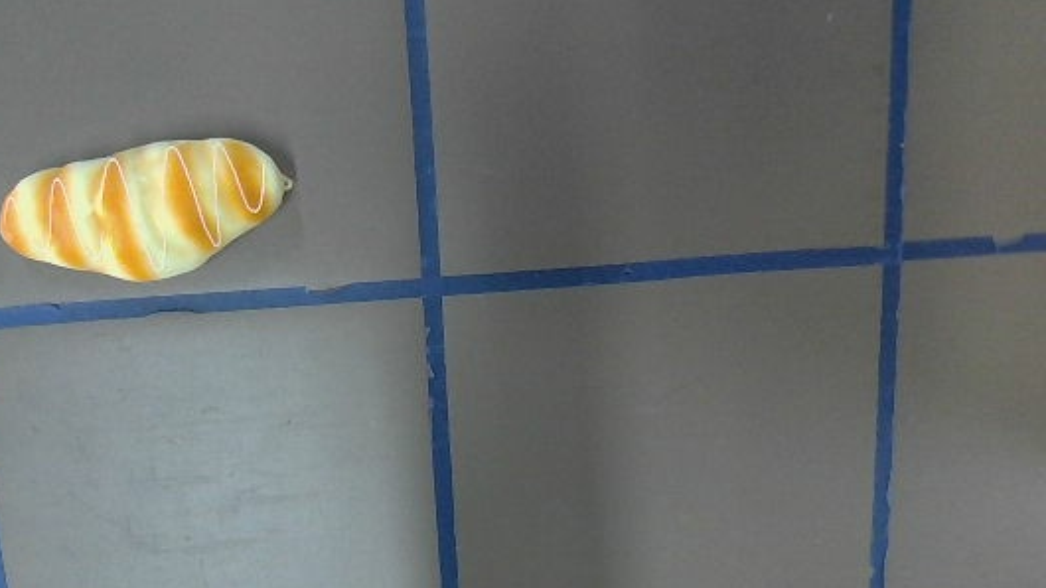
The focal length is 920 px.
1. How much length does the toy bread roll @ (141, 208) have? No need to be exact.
My estimate is 136 mm.
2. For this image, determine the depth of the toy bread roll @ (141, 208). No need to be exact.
It's about 421 mm away.
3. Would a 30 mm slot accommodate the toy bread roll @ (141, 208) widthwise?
nope
